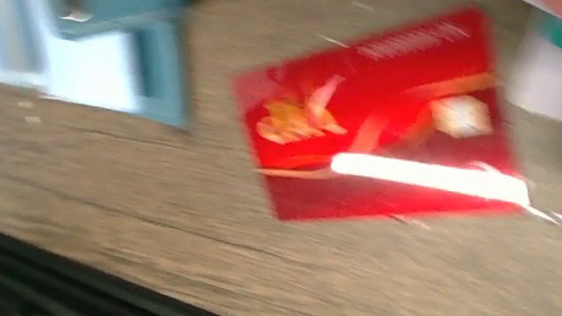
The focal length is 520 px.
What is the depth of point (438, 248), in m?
0.155
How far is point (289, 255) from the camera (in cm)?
19.3
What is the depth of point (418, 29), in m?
0.133
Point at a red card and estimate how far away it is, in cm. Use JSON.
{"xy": [382, 126], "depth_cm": 15.0}
